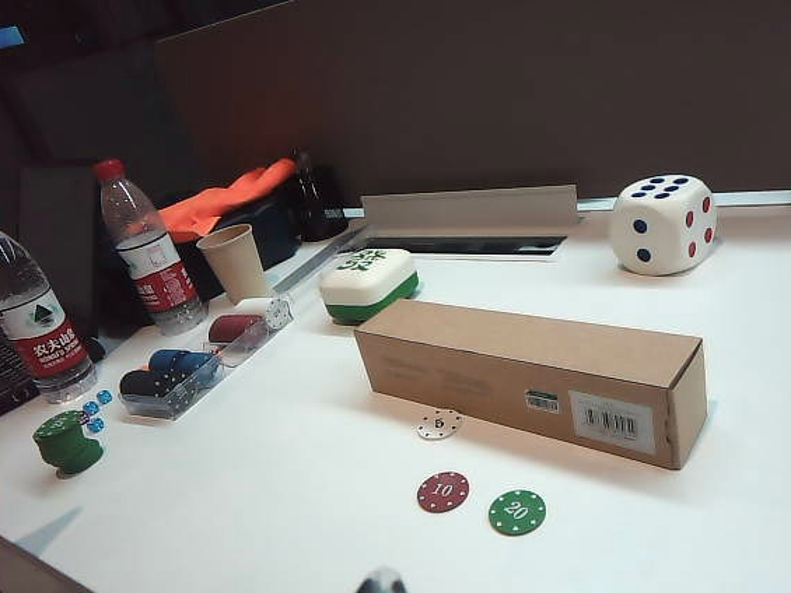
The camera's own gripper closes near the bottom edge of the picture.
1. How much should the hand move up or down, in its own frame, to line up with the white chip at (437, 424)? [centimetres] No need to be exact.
The TCP, moving up or down in the gripper's own frame to center on the white chip at (437, 424), needs to go 26 centimetres down.
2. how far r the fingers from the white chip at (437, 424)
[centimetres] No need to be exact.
I estimate 44 centimetres.
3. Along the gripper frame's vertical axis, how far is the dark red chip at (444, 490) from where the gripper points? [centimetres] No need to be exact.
Move 26 centimetres down.
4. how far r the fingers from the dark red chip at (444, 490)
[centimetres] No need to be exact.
I estimate 38 centimetres.
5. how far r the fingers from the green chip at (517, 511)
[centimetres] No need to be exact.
I estimate 35 centimetres.
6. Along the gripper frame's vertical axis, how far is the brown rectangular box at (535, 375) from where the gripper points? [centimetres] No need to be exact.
Move the gripper 19 centimetres down.
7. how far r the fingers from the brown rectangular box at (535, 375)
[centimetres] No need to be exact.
I estimate 37 centimetres.
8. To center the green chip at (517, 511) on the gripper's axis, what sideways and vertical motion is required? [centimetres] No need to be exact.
It's 5 centimetres right and 24 centimetres down in the gripper's frame.
